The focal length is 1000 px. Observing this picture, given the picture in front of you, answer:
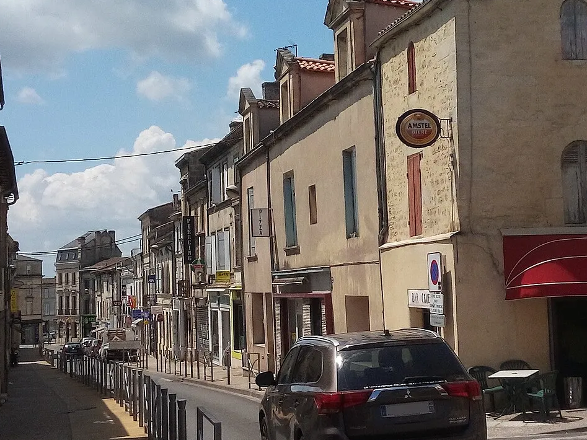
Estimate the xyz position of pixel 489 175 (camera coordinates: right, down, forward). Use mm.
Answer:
(3410, -772, 17326)

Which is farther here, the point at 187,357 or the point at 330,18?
the point at 187,357

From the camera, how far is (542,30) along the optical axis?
17475 mm

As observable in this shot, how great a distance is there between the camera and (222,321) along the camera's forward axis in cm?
4303

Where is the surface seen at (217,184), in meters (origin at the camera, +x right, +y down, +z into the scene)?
(-3.32, -1.58, 44.13)

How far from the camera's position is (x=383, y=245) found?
21.5 metres

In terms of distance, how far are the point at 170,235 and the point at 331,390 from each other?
5015 centimetres

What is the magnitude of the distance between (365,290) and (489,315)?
6300mm

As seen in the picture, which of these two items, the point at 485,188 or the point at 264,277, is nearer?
the point at 485,188

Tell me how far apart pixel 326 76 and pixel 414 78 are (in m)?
11.2

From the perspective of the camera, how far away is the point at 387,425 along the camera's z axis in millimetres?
9294

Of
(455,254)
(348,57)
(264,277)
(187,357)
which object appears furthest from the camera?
(187,357)

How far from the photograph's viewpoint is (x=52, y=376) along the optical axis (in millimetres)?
47541

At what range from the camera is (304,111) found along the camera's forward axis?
27.4m

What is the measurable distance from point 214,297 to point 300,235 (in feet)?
51.3

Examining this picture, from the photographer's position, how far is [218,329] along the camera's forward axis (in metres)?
44.3

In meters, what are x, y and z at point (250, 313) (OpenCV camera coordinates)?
(-1.53, 3.37, 36.35)

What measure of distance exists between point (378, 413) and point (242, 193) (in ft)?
94.6

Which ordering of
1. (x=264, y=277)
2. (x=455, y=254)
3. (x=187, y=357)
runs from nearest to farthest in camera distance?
1. (x=455, y=254)
2. (x=264, y=277)
3. (x=187, y=357)

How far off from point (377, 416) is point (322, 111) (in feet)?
57.5

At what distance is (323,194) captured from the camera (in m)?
26.6

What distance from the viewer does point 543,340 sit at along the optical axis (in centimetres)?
1722
